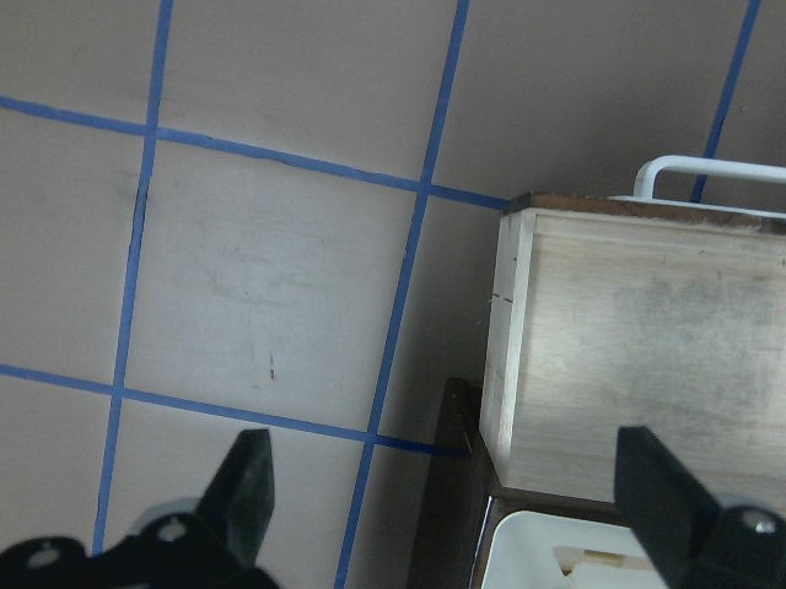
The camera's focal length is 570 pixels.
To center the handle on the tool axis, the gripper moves 161 mm right and 75 mm up.
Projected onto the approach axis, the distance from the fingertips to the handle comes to 223 mm.
